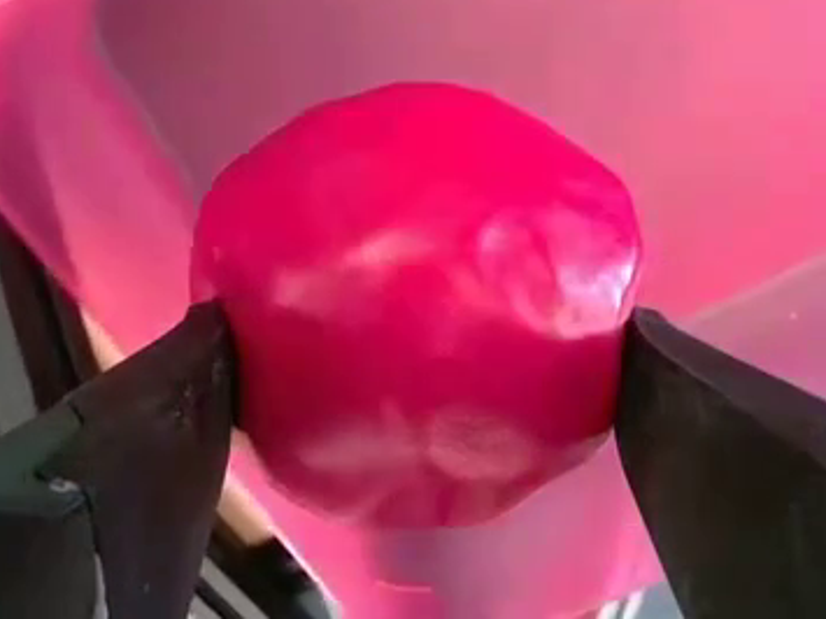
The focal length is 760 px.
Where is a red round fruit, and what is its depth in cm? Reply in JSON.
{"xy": [419, 329], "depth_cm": 8.5}
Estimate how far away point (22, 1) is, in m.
0.120
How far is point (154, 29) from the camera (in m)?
0.179
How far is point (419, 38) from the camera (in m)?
0.185
